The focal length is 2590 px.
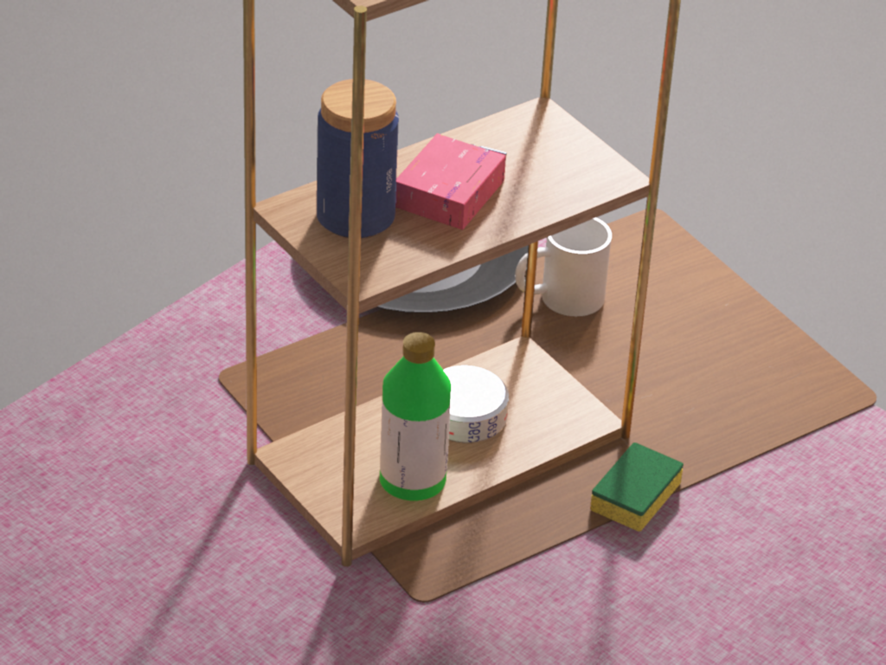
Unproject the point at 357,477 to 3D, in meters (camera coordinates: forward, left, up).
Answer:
(2.526, 0.083, -0.141)

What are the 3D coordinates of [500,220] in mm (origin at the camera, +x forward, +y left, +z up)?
(2356, -52, 102)

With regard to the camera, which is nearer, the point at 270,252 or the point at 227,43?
the point at 270,252

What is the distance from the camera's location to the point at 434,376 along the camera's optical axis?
7.973 ft

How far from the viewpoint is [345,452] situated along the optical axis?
2.359 metres

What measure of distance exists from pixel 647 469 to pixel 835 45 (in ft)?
6.589

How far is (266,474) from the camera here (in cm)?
253.8

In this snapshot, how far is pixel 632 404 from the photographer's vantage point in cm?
258.1

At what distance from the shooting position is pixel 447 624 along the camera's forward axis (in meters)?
2.401

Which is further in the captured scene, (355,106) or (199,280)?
(199,280)

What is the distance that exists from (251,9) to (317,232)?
22.4 centimetres

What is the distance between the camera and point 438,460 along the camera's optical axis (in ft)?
8.144

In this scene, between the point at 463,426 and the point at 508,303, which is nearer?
the point at 463,426

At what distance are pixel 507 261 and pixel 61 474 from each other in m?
0.560

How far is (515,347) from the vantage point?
2.689 metres

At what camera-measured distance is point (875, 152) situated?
13.606 feet

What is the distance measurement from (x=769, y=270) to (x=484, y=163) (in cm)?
159.2
